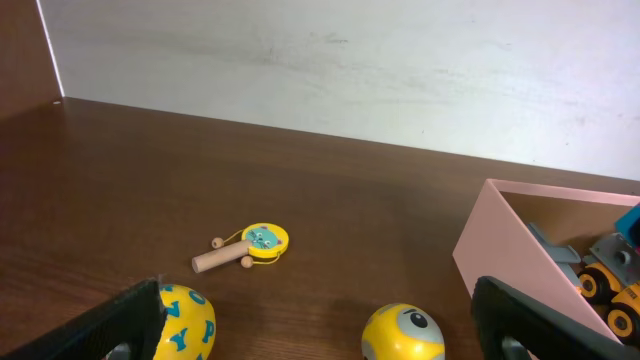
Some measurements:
### If the wooden handle were moved to the other side of the yellow one-eyed egg near 403,334, which way would it travel in the picture, left or right?
Right

### If the yellow one-eyed egg near 403,334 were pushed sideways until it fit snugly against the wooden handle, which way would it travel in the photo, left or right?
Left

### With y growing downward, would a filter keeping objects whose y is greater than the y of the yellow one-eyed egg near 403,334 keep the wooden handle?
No

